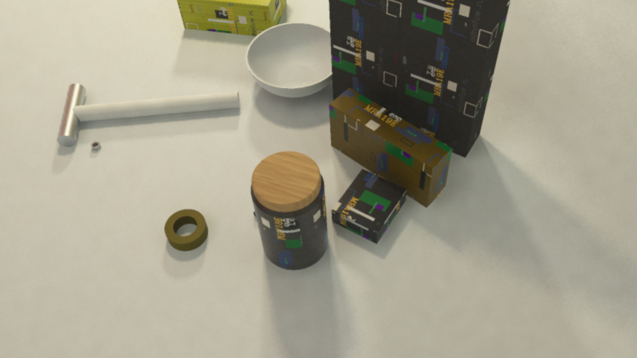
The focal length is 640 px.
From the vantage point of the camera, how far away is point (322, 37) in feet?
3.407

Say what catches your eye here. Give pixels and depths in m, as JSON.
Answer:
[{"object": "box", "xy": [231, 10], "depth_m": 1.072}, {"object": "bowl", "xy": [291, 59], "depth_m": 1.059}, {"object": "hammer", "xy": [133, 109], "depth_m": 0.986}]

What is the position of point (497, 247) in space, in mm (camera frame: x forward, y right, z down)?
(832, 233, 89)

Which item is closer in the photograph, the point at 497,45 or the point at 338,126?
the point at 497,45

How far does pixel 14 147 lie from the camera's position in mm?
979

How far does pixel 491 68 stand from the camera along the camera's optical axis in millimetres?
825

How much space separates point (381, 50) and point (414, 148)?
0.464 feet

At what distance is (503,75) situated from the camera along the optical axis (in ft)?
3.348

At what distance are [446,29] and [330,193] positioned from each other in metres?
0.273

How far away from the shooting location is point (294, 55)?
1059 mm

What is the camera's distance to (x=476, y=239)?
0.841 m

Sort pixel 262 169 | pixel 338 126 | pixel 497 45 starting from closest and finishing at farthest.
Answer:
pixel 262 169 → pixel 497 45 → pixel 338 126

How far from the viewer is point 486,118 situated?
38.09 inches

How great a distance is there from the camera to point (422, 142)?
83.0cm

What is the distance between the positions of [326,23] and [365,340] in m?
0.584

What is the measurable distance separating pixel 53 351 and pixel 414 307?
441 millimetres

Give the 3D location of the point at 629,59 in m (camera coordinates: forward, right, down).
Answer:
(1.029, 0.498, -0.192)

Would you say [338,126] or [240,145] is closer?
[338,126]
